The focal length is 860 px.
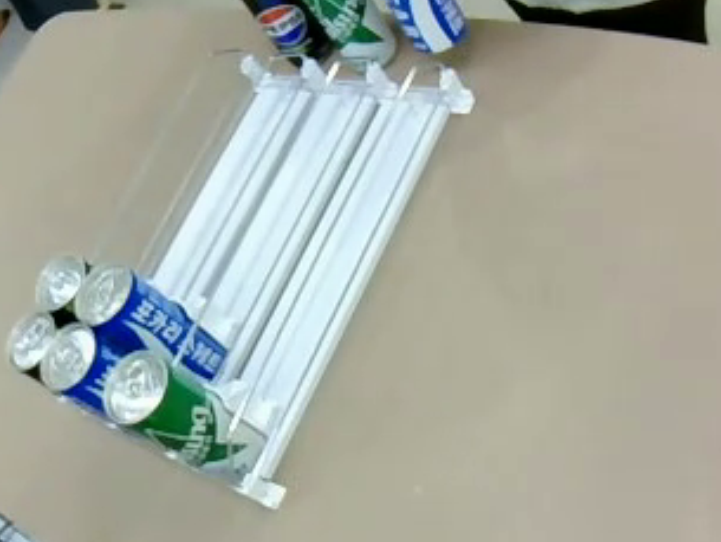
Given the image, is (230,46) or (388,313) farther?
(230,46)

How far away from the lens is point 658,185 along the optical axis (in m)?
0.615

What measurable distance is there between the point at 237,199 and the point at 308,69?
141 mm

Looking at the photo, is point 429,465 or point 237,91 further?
point 237,91

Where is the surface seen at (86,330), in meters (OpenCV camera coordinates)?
(-0.194, 0.040, 0.589)

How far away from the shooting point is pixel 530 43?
732 millimetres

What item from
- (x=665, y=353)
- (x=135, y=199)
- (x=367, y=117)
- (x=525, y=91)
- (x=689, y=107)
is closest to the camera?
(x=665, y=353)

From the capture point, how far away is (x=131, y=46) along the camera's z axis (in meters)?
1.010

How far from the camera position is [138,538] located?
0.656 metres

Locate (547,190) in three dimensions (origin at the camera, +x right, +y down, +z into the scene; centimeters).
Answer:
(14.4, -6.3, 65.3)

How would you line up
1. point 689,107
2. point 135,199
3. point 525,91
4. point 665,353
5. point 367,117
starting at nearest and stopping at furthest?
point 665,353
point 689,107
point 525,91
point 367,117
point 135,199

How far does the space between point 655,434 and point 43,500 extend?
1.715 ft

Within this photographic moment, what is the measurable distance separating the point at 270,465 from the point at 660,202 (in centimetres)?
34.8

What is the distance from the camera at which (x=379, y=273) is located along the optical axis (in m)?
0.683

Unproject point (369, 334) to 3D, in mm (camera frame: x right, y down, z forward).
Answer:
(8, 48, 657)

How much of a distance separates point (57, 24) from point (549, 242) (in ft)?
2.674

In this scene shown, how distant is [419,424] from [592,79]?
31.7 centimetres

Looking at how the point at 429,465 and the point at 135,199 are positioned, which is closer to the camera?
the point at 429,465

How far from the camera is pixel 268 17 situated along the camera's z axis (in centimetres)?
78.3

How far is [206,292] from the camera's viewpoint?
745mm

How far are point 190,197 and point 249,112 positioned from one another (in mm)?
103

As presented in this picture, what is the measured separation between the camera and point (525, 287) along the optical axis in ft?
2.041

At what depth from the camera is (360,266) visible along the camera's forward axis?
68.4 centimetres
